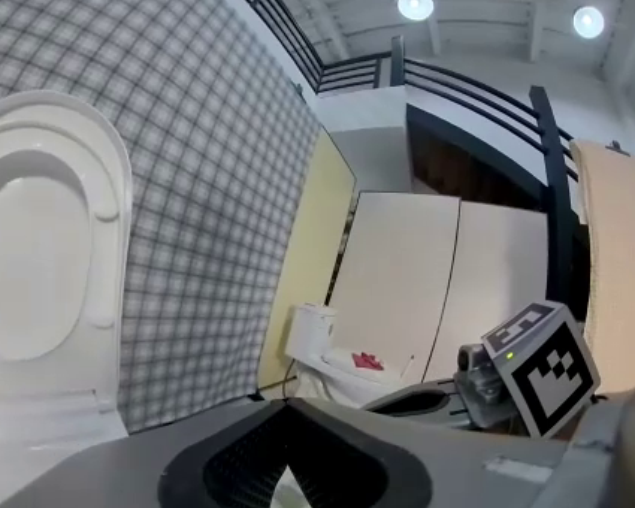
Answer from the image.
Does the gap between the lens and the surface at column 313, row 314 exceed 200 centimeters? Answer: No.
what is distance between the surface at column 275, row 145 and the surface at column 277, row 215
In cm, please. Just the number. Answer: 33.7
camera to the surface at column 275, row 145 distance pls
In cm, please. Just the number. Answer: 101.7
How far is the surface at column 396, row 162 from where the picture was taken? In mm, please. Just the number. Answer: 2540
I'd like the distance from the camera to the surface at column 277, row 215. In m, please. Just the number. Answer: 1.101
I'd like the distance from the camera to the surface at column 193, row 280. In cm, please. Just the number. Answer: 71.5
